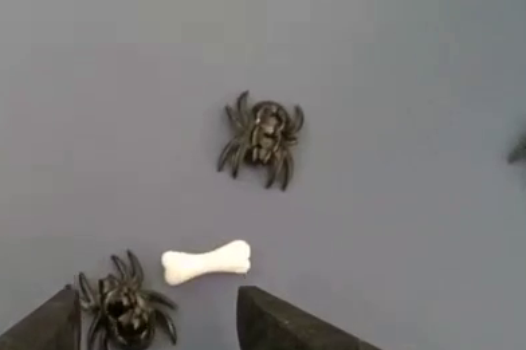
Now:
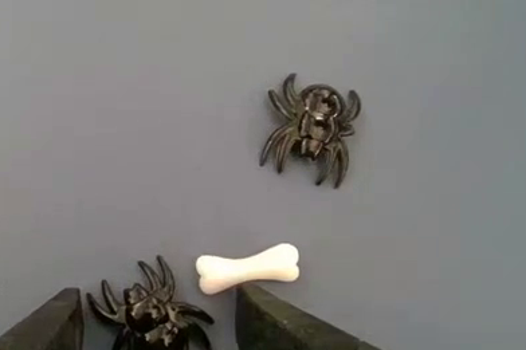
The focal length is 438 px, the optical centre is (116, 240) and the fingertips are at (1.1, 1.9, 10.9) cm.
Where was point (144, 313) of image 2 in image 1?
[116, 300]
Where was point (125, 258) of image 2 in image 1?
[98, 253]
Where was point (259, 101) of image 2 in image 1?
[217, 115]
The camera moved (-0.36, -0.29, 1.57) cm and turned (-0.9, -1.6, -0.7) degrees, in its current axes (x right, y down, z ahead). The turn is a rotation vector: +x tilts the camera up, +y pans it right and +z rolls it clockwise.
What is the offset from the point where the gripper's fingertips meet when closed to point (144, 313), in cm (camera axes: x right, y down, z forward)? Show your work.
Same point in image 1: (116, 300)
Lens distortion: small
With the camera's turn undone = (116, 300) rotated by (0.9, 1.6, 0.7) degrees = (128, 293)
Shift in y = 293 - 313 = -20 px
Pixels from centre = 293 - 240 = 53 px
Depth = (focal length * move down - pixels from centre * move ahead) / shift = (438 * (-0.29) - 53 * 1.57) / (-20) = (-127.02 - 83.21) / (-20) = -210.23 / (-20) = 10.5 cm
Right of the camera = (x - centre x) * depth / focal length = (144 - 116) * 10.5 / 438 = 0.7 cm
Down from the camera = (y - centre y) * depth / focal length = (313 - 240) * 10.5 / 438 = 1.8 cm
Offset = (right, down, depth) - fingertips = (0.7, 1.8, 10.5) - (1.1, 1.9, 10.9) = (-0.4, -0.1, -0.4) cm
Between the fingers? yes
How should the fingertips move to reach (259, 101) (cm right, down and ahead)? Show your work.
Same point in image 1: (217, 115)
Lens distortion: small
With the camera's turn undone = (217, 115) rotated by (0.9, 1.6, 0.7) degrees = (232, 108)
Shift in x = 232 - 259 = -27 px
Pixels from centre = 232 - 116 = 116 px
Depth = (focal length * move right - pixels from centre * move ahead) / shift = (438 * (-0.36) - 116 * 1.57) / (-27) = (-157.68 - 182.12) / (-27) = -339.8 / (-27) = 12.6 cm
Right of the camera = (x - centre x) * depth / focal length = (259 - 116) * 12.6 / 438 = 4.1 cm
Down from the camera = (y - centre y) * depth / focal length = (101 - 240) * 12.6 / 438 = -4.0 cm
Offset = (right, down, depth) - fingertips = (4.1, -4.0, 12.6) - (1.1, 1.9, 10.9) = (3.0, -5.9, 1.7) cm
Between the fingers? no
